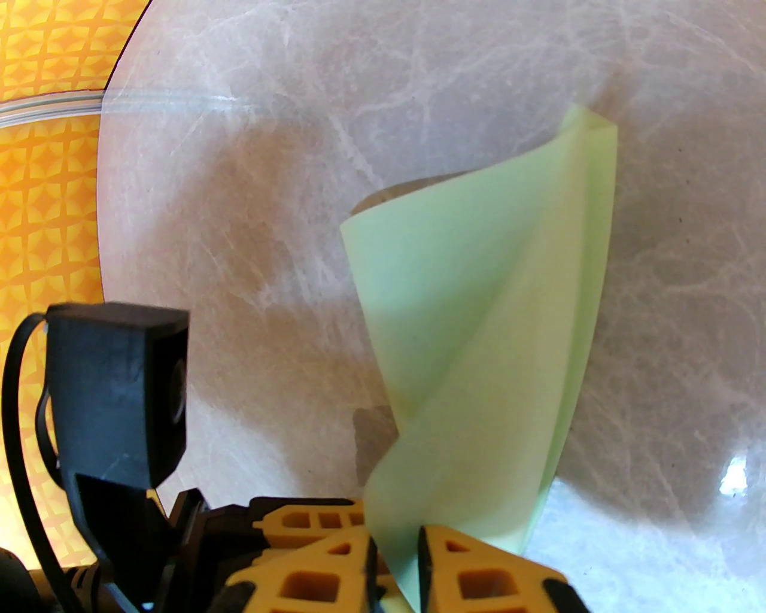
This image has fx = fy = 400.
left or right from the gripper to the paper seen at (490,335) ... right
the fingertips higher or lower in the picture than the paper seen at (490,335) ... lower
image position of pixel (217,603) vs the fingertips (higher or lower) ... lower
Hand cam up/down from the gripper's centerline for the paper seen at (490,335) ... up
